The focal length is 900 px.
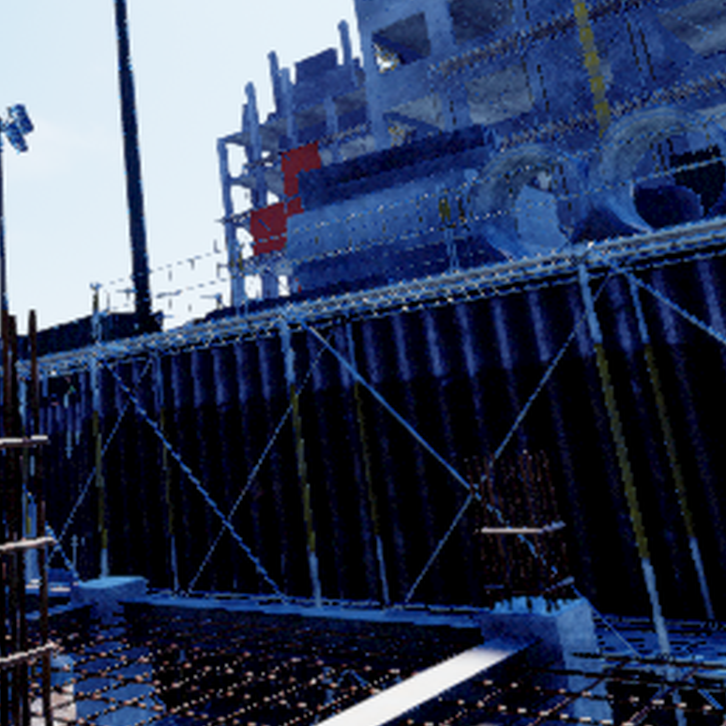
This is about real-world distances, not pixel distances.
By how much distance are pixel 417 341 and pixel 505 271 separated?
6.98 feet

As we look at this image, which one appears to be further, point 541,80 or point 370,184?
point 541,80

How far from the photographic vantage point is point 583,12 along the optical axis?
33.4 meters

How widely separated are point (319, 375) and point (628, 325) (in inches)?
178

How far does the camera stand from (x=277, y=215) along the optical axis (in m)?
72.4

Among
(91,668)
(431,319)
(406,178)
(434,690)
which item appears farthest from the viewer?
(406,178)

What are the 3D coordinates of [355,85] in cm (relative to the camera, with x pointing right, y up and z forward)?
(-54, 2389, 7528)

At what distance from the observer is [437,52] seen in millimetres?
39356

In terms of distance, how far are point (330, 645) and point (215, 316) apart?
357 inches

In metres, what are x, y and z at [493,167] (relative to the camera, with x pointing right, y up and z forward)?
(1.79, 2.84, 12.97)

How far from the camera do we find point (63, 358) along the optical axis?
16104 mm

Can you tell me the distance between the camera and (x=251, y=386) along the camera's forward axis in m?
14.8

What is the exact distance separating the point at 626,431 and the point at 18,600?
358 inches

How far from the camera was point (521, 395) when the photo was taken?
12362 mm

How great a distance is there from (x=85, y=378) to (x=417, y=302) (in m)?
7.22

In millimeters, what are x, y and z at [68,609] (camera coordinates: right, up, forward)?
(-3177, -2530, 9958)

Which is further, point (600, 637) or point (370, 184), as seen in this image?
point (370, 184)

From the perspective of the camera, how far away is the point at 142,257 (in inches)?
679

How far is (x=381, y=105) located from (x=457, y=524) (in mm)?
31312

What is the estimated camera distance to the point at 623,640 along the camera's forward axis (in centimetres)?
1009

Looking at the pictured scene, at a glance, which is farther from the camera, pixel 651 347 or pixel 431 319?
pixel 431 319

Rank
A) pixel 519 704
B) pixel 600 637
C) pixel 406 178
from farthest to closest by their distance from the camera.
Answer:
pixel 406 178 > pixel 600 637 > pixel 519 704

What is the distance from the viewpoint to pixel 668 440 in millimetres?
11274
